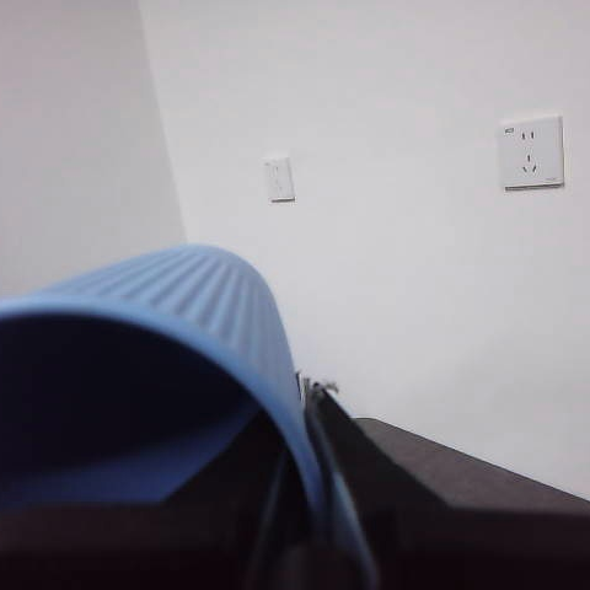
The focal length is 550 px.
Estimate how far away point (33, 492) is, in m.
0.136
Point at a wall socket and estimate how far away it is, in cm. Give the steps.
Position in the image: (530, 153)
Opposite edges: (529, 120), (533, 188)
Size in pixels = sqrt((533 - 529)^2 + (188 - 120)^2) = 68 px
True size ≈ 8.9 cm
Distance from the camera = focal length * true size / size in pixels = 550 * 8.9 / 68 = 72.0 cm
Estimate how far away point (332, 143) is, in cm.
97.4
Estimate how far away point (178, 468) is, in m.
0.164
